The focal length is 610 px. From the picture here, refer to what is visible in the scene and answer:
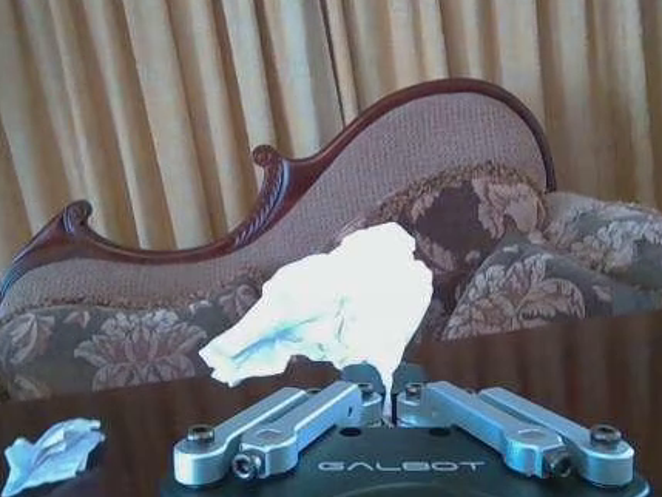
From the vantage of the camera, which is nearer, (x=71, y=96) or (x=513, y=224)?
(x=513, y=224)

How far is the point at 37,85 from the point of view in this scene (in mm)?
2206

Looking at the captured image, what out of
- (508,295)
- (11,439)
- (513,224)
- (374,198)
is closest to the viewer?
(11,439)

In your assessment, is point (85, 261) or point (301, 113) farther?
point (301, 113)

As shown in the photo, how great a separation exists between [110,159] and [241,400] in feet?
6.434

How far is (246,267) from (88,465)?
123.6 cm

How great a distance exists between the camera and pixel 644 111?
2.154m

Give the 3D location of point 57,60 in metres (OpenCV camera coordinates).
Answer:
(-0.979, -0.674, 2.169)

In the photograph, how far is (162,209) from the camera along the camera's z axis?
7.598 ft

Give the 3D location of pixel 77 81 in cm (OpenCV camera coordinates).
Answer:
(-90.9, -60.4, 217.6)

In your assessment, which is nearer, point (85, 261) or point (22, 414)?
point (22, 414)

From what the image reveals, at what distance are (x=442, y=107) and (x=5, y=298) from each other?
135.7cm

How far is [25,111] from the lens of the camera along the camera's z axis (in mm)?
2214

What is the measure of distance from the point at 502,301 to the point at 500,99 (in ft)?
2.611

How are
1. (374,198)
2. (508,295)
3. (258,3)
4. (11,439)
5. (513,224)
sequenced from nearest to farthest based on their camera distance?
1. (11,439)
2. (508,295)
3. (513,224)
4. (374,198)
5. (258,3)

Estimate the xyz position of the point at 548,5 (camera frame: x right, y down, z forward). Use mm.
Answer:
(798, -892, 2156)

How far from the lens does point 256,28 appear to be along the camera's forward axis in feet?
6.917

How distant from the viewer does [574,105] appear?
7.293 ft

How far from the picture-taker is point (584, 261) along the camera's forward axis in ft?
3.944

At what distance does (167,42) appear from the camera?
214.4 centimetres

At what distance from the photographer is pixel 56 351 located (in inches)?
59.16

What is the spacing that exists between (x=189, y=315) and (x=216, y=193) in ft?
2.679

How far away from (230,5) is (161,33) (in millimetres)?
268
